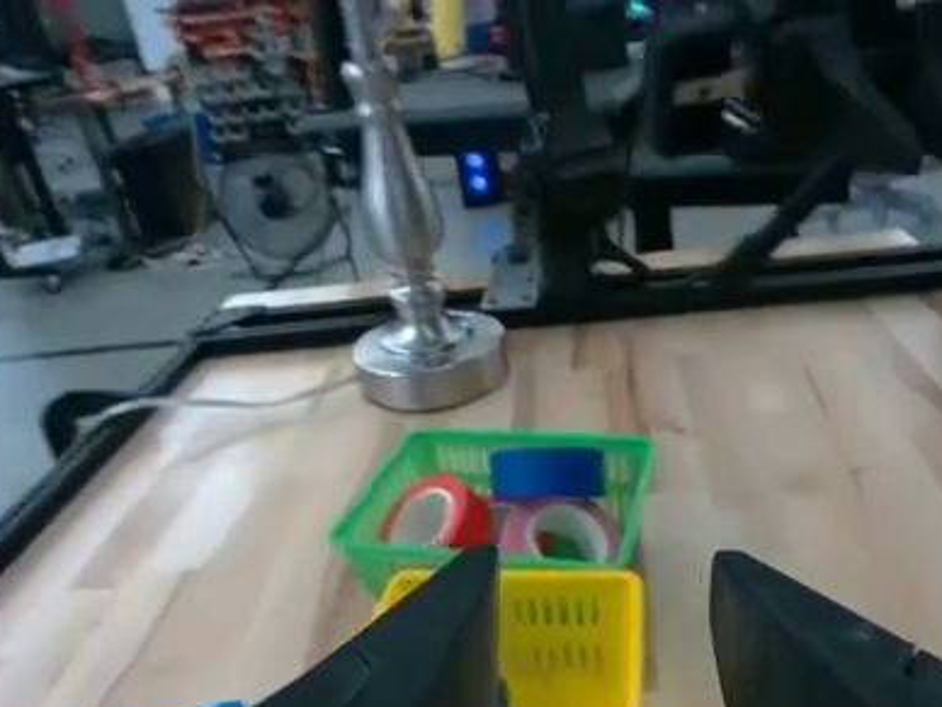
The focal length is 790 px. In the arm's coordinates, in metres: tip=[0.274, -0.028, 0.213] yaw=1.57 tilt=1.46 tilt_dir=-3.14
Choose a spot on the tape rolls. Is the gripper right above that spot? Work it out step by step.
Tape rolls: at (547, 474)
Where the gripper would land: below the picture
Offset right in the picture ~ -0.013 m
Offset up in the picture ~ 0.259 m
Picture right, in the arm's axes = (cos(yaw), sin(yaw)) = (cos(1.57), sin(1.57)) = (0.001, 1.000)
Picture up, in the arm's axes = (-sin(yaw), cos(yaw)) = (-1.000, 0.001)
Move = offset right * picture right + offset up * picture up = -0.013 * (0.001, 1.000) + 0.259 * (-1.000, 0.001) = (-0.259, -0.013) m
New position = tip + move = (0.274, -0.028) + (-0.259, -0.013) = (0.015, -0.041) m
Distance to move = sqrt((-0.259)**2 + (-0.013)**2) = 0.259 m
Lined up (within 0.02 m)? 0.259 >= 0.02, so no
